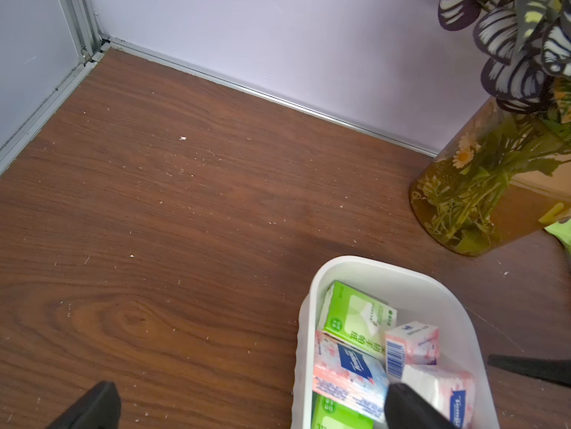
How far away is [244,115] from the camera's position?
0.43 metres

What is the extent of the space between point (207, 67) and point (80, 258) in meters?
0.37

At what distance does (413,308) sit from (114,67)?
1.729 feet

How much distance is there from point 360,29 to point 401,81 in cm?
10.1

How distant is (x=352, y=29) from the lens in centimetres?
41.2

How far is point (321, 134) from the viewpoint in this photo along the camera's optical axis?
467 millimetres

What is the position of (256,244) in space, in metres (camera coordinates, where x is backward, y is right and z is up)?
(-0.311, -0.037, -0.036)

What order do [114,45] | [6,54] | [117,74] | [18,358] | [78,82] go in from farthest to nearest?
[114,45], [117,74], [78,82], [6,54], [18,358]

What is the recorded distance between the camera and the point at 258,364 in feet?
0.79

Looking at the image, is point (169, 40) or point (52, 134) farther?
point (169, 40)

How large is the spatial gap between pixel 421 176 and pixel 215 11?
0.39m

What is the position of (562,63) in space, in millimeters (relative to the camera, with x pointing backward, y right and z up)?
(-210, 186, 95)

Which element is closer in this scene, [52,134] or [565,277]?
[52,134]

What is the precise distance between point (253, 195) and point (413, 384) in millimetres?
254

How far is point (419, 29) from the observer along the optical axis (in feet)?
1.33

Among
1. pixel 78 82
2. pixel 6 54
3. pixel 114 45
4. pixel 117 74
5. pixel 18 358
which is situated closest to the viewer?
pixel 18 358

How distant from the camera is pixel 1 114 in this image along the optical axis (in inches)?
11.90

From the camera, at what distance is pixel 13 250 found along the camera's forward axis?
225mm

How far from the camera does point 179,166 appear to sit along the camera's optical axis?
0.34 metres

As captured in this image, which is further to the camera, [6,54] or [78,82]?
[78,82]

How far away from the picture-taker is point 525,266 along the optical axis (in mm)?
441

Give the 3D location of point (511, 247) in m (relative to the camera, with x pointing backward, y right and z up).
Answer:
(-0.453, 0.357, -0.052)

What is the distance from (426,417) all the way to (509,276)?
1.480ft
